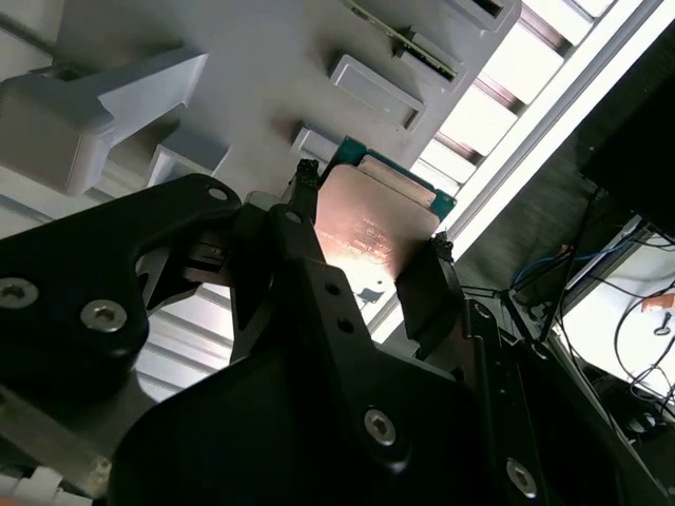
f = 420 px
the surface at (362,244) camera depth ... 0.147 meters.
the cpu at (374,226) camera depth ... 0.143 meters.
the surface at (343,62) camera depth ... 0.230 meters.
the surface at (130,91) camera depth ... 0.161 meters.
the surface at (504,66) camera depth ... 0.249 meters.
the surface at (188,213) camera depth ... 0.094 meters.
